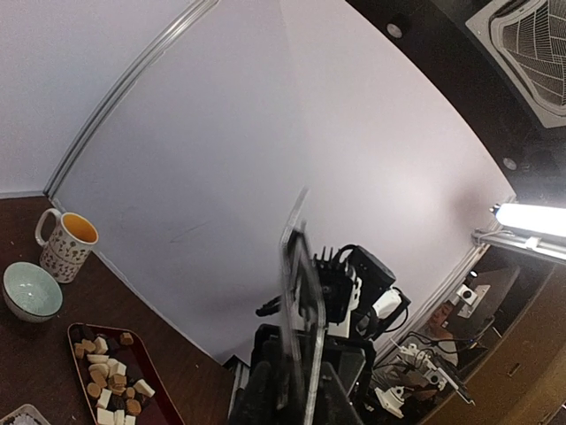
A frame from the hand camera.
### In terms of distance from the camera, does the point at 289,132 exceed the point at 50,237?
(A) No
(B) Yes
B

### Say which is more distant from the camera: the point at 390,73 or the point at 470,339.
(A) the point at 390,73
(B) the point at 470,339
A

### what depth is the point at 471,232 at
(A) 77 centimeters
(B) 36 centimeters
A

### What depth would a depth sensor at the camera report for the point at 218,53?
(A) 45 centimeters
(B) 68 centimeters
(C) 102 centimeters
B

